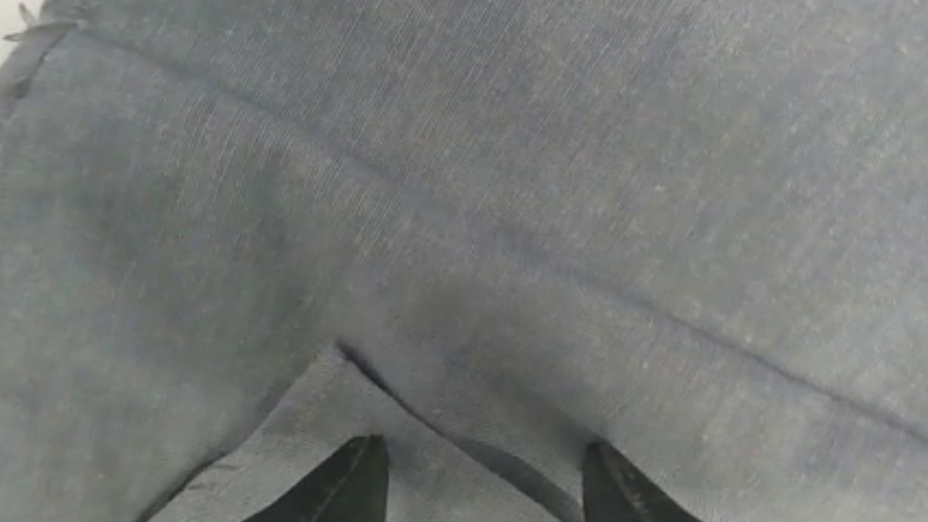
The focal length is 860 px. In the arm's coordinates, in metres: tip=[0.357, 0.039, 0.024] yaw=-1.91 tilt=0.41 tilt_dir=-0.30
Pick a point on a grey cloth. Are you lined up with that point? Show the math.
Grey cloth: pixel (682, 90)
Going straight down, the gripper lands at: (482, 439)
Error right in the picture ≈ 0.029 m
Error up in the picture ≈ 0.062 m
Picture right, in the arm's axes = (cos(yaw), sin(yaw)) = (cos(-1.91), sin(-1.91)) = (-0.333, -0.943)
Picture up, in the arm's axes = (-sin(yaw), cos(yaw)) = (0.943, -0.333)
Move = error right × picture right + error up × picture up = 0.029 × (-0.333, -0.943) + 0.062 × (0.943, -0.333) = (0.049, -0.048) m
Goal = tip + move = (0.357, 0.039) + (0.049, -0.048) = (0.406, -0.009) m
Distance to move = √(0.049² + (-0.048)²) = 0.069 m
Lined up (within 0.02 m)? 0.069 ≥ 0.02, so no
